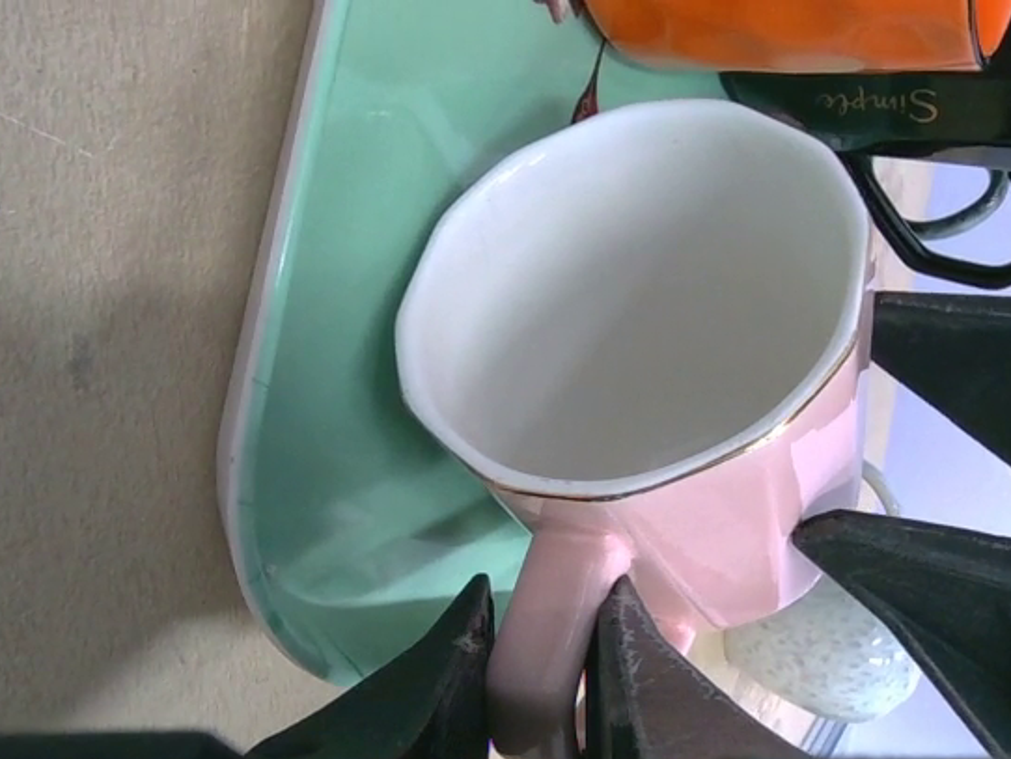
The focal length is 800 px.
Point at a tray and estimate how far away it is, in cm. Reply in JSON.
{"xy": [364, 526], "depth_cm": 16.1}
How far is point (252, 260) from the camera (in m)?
0.13
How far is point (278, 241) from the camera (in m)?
0.12
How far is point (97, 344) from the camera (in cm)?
11.3
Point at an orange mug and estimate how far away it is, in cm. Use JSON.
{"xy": [858, 45], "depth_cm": 16.2}
